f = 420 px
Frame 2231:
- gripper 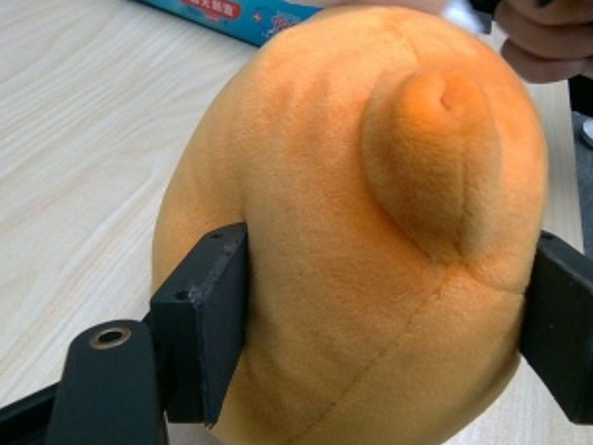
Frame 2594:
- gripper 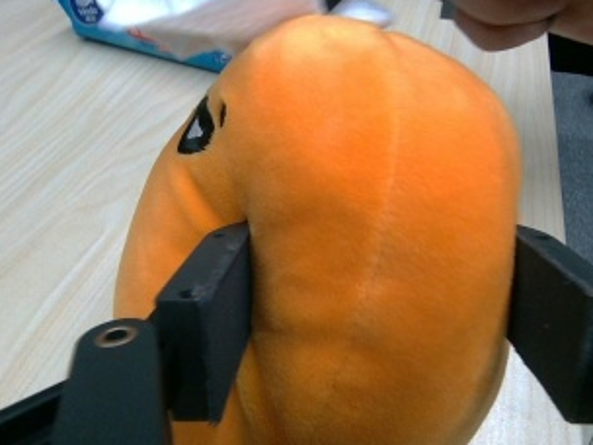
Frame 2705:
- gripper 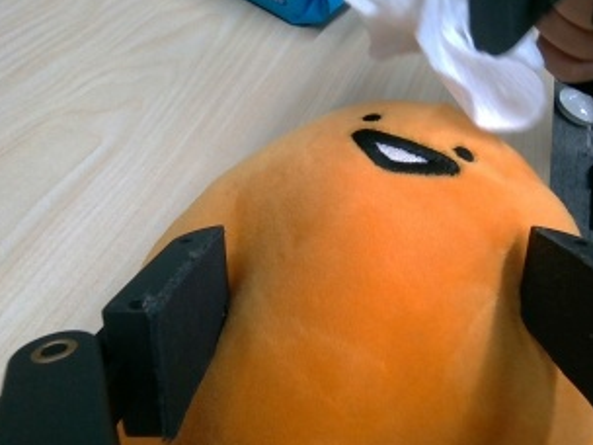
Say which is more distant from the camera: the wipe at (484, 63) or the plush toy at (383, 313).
the wipe
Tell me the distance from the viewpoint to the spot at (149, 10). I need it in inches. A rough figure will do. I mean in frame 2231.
14 inches
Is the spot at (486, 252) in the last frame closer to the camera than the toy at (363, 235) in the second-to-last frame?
nope
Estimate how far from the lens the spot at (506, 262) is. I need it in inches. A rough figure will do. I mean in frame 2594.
3 inches
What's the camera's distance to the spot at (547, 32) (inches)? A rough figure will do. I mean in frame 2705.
7 inches
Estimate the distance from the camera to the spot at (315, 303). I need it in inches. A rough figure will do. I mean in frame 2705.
4 inches
